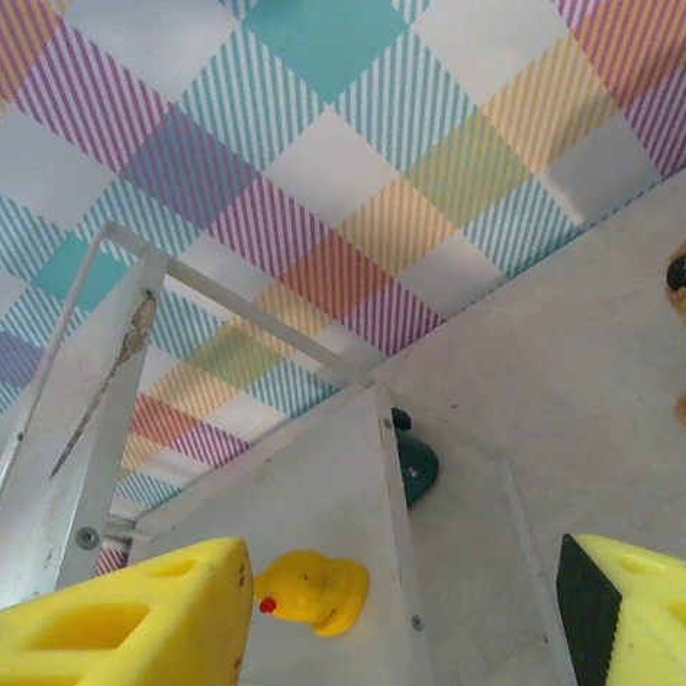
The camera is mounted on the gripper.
The axial distance from the jaws to the white shelf board located at (325, 493) is 232 mm.
Relative to the gripper, the white shelf board located at (325, 493) is on the left.
Compared with the jaws, the yellow duck is off to the left.
